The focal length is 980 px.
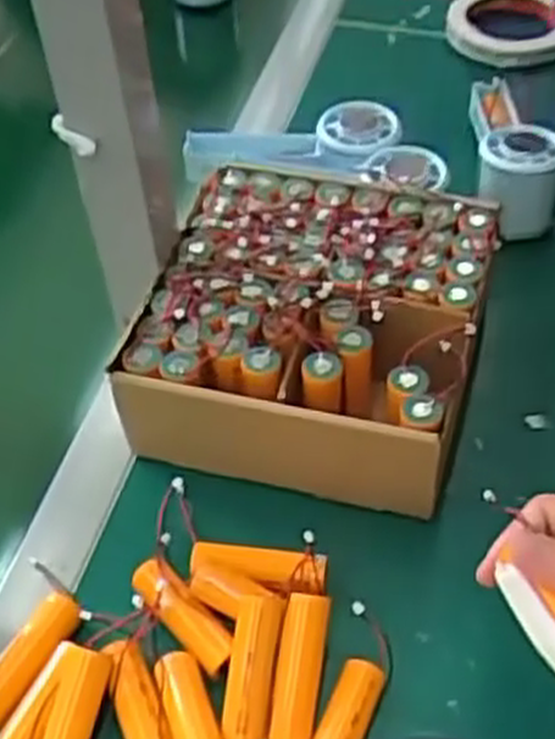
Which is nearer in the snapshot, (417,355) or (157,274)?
(417,355)

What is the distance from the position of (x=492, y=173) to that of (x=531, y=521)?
1.011ft

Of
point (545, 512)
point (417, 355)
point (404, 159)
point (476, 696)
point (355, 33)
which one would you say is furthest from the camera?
point (355, 33)

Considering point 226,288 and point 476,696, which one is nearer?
point 476,696

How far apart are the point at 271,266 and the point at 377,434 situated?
0.13 metres

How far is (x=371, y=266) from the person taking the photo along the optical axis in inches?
22.62

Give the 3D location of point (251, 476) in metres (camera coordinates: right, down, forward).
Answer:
(-0.015, 0.061, 0.554)

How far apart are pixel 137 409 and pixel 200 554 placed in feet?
0.29

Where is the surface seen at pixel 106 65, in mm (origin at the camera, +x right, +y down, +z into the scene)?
(-78, -138, 462)

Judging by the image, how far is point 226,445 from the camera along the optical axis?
537 millimetres

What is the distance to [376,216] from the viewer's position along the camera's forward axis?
0.60m

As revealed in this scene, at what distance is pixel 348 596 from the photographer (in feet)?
1.67

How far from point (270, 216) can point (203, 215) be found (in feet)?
0.14

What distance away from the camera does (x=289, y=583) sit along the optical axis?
0.49 meters

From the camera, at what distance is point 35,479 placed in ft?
5.00

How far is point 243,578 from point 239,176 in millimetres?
267

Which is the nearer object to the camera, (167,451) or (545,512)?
(545,512)

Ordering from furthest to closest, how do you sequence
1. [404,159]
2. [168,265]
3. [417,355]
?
[404,159], [168,265], [417,355]

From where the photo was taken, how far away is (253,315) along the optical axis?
21.72 inches

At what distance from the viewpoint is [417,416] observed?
0.50 meters

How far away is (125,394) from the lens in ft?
1.73

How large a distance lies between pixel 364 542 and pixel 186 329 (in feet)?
0.50

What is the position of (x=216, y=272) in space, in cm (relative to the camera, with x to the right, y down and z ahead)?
(-3.5, -5.5, 57.3)
